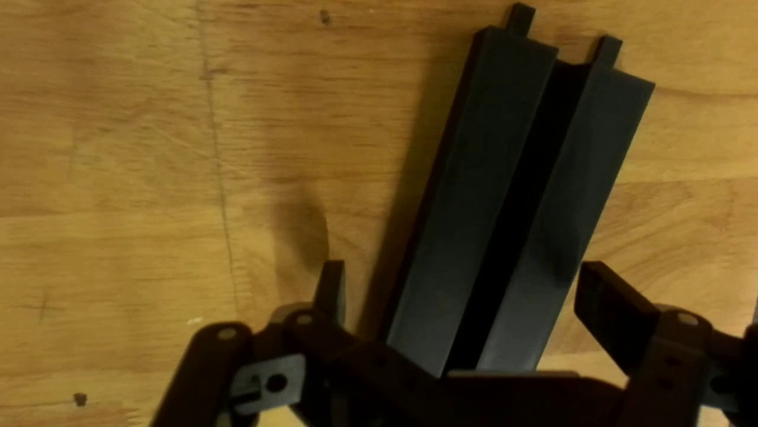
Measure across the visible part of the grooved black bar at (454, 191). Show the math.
Physical span ≈ 2.8 cm
Endpoints: (427, 182), (500, 209)
Span in the image = √((500 − 427)² + (209 − 182)²) = 78 px
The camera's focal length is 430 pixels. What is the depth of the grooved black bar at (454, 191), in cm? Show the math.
Distance = focal length × physical span ÷ span in the image = 430 × 2.8 ÷ 78 = 15.4 cm
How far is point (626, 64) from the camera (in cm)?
16.4
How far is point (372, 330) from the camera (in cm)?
17.9
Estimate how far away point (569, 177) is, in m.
0.16
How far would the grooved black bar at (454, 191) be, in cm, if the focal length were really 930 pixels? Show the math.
Distance = focal length × physical span ÷ span in the image = 930 × 2.8 ÷ 78 = 33.4 cm
